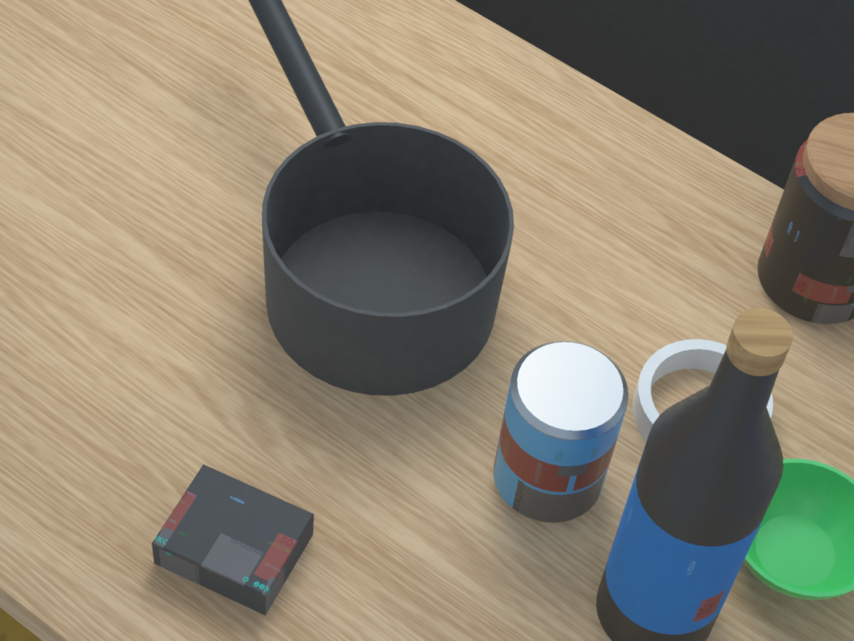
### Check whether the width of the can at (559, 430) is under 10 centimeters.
Yep

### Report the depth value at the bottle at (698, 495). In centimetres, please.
91.5 centimeters

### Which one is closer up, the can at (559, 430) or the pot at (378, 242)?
The can

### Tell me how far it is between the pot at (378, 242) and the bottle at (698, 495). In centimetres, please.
40.7 centimeters

